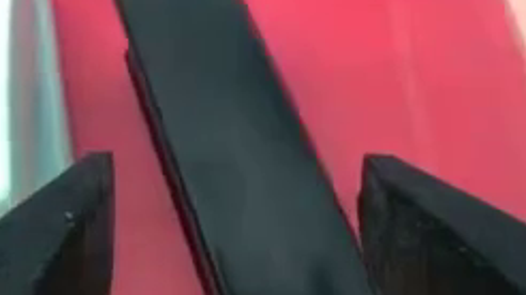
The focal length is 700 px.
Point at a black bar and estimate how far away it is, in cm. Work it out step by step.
Location: (274, 249)
Edges: (185, 221), (323, 171)
Span in the image = √((323 - 185)² + (221 - 171)²) = 147 px
Real span ≈ 3.0 cm
Distance from the camera = focal length · real span / span in the image = 700 · 3.0 / 147 = 14.3 cm
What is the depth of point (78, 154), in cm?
22.1
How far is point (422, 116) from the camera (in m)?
0.20
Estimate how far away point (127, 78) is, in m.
0.23
